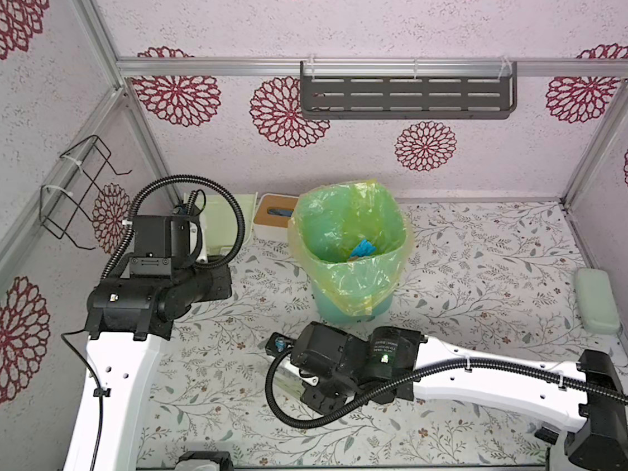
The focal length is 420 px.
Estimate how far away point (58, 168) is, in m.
0.77
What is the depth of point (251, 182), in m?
1.22
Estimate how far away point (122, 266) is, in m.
0.50
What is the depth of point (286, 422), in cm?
51.7
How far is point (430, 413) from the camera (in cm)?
85.9
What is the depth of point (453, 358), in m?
0.47
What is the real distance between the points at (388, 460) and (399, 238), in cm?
43.0
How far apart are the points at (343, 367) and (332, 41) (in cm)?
71.7
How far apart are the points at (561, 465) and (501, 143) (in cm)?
82.1
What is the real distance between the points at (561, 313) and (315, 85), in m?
0.80
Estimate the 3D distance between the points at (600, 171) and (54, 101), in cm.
129.6
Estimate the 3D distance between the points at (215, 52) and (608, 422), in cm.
97.1
